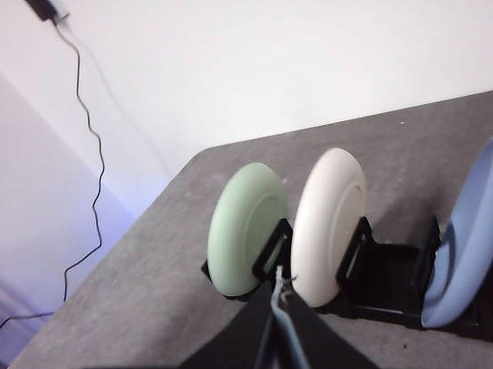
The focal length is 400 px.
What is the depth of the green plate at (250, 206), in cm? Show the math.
Real size ~ 18.2 cm
Edges: (218, 289), (268, 168)
Apparent size = sqrt((268 - 218)**2 + (289 - 168)**2) = 131 px
Distance from the camera = focal length * real size / apparent size = 400 * 18.2 / 131 = 55.6 cm
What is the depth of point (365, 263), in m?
0.56
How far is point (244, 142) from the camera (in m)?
1.10
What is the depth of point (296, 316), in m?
0.10
